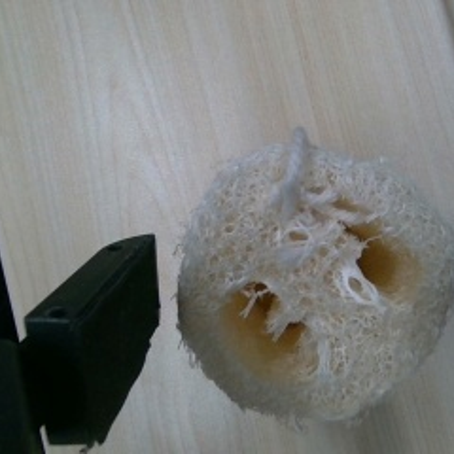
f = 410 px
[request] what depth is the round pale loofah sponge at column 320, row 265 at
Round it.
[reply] Close to 9 centimeters.
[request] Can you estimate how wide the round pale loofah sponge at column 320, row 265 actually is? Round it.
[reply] Around 6 centimeters, I'd say.
